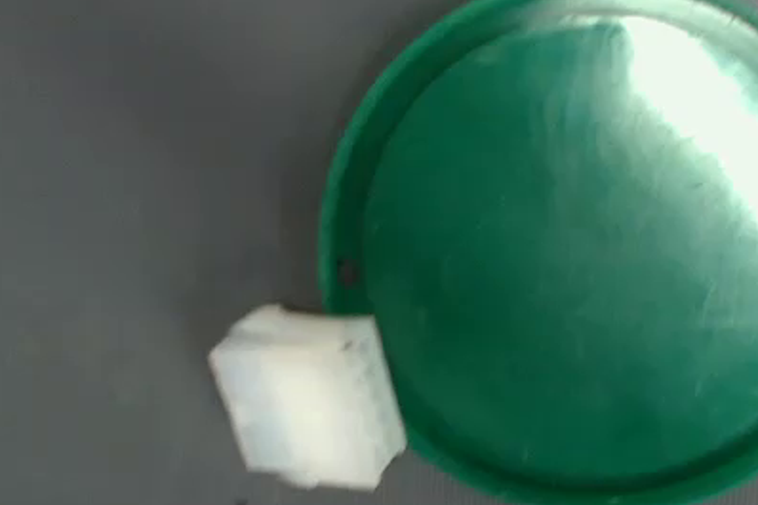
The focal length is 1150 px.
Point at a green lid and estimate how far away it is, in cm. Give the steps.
Location: (608, 216)
Edges: (467, 6), (749, 473)
Size in the image = √((749 − 467)² + (473 − 6)²) = 546 px
Actual size ≈ 8.8 cm
Distance from the camera = focal length × actual size / size in the image = 1150 × 8.8 / 546 = 18.5 cm
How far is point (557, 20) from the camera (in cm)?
17.0
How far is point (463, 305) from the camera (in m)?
0.186
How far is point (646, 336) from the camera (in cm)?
18.7
